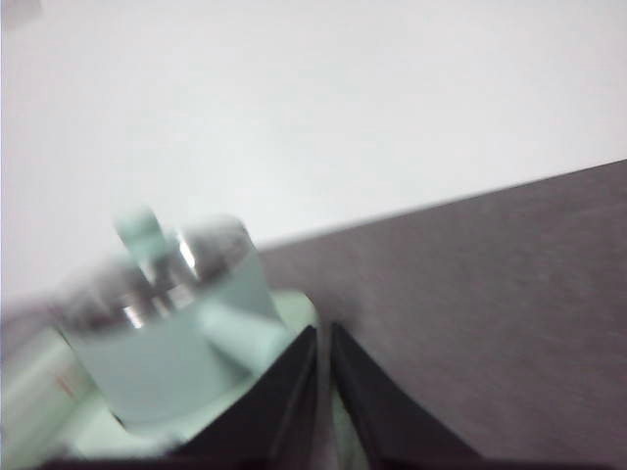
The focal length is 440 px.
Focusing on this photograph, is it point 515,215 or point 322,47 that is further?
point 322,47

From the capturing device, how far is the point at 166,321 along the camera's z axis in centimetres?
29.8

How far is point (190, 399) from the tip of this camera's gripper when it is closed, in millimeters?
232

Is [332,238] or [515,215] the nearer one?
[515,215]

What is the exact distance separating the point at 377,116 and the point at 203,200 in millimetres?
323

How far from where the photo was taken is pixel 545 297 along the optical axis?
405 mm

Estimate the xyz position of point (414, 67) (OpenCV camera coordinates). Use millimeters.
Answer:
(132, -236, 626)

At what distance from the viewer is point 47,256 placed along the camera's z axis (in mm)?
841

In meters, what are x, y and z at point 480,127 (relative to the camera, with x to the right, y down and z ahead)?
(0.231, -0.154, 0.644)

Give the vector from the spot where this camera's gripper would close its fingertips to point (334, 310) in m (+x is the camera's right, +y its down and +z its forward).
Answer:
(0.014, 0.060, 0.385)

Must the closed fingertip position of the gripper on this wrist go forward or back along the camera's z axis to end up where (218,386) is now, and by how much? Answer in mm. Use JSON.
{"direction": "forward", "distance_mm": 199}

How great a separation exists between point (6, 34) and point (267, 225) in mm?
498

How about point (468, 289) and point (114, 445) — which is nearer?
point (114, 445)

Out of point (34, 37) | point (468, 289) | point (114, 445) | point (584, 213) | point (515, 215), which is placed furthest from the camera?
point (34, 37)

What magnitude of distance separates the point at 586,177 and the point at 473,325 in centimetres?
35.7

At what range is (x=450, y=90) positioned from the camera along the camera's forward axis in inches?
24.87

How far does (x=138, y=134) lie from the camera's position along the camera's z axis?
71.8 cm

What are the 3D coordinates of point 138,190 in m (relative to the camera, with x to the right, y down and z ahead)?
(-0.311, -0.074, 0.756)

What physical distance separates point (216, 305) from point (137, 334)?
53 millimetres

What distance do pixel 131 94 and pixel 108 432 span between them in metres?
0.533

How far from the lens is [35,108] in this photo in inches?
28.27

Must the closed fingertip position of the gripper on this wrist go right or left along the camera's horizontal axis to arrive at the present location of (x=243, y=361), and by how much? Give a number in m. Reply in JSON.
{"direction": "left", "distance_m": 0.048}

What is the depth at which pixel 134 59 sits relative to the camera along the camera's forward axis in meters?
0.671

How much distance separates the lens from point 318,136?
2.257 ft

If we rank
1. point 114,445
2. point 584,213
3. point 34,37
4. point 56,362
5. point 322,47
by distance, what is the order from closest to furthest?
point 114,445 < point 56,362 < point 584,213 < point 322,47 < point 34,37

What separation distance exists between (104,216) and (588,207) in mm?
752

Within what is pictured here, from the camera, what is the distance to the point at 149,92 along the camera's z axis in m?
0.690
